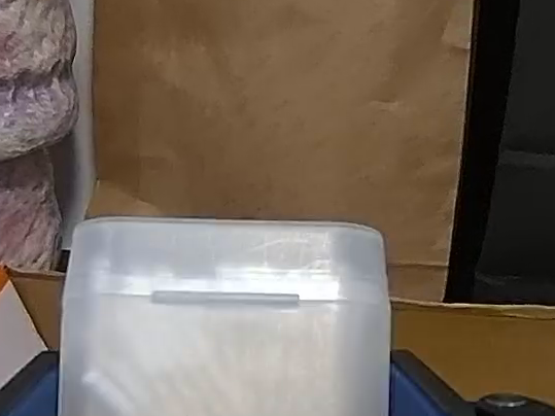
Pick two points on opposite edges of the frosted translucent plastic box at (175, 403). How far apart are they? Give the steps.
Physical size: about 5.8 cm
Edges: (59, 401), (387, 409)
Apparent size = sqrt((387 - 59)^2 + (409 - 401)^2) = 328 px
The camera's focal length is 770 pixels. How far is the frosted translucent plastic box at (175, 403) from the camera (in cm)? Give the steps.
Depth = focal length * physical size / apparent size = 770 * 5.8 / 328 = 13.6 cm
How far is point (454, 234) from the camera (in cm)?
42.4
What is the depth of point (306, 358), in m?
0.132
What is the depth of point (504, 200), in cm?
35.1
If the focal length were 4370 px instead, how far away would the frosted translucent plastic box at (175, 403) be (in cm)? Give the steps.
Depth = focal length * physical size / apparent size = 4370 * 5.8 / 328 = 77.3 cm
